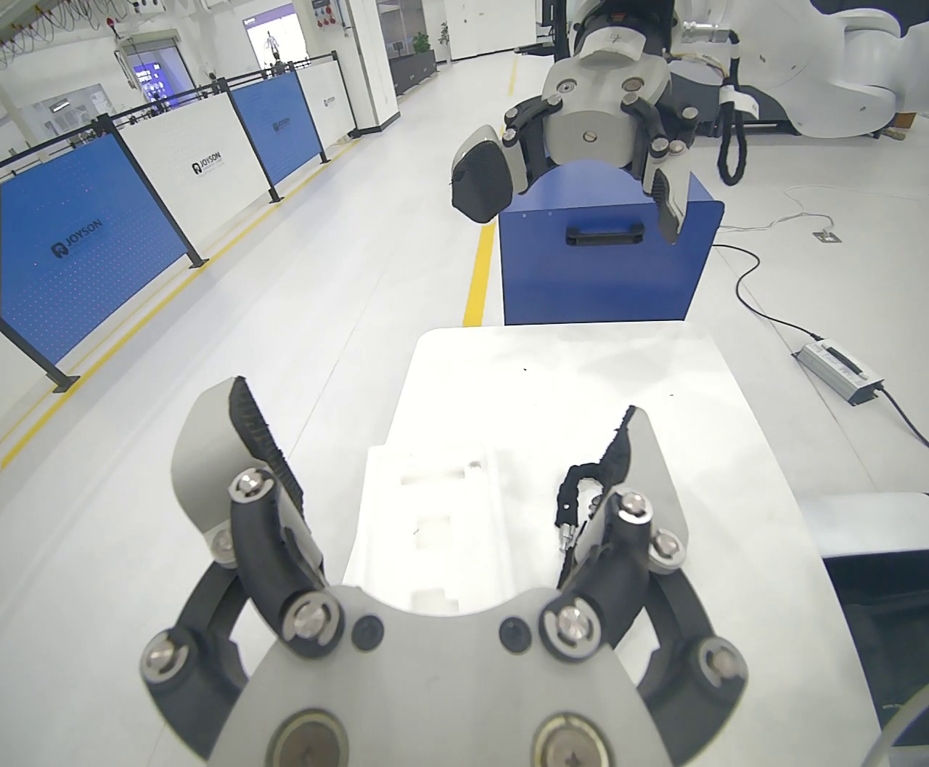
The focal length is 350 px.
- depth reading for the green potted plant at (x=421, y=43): 5.606 m
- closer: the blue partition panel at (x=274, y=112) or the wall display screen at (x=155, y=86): The blue partition panel
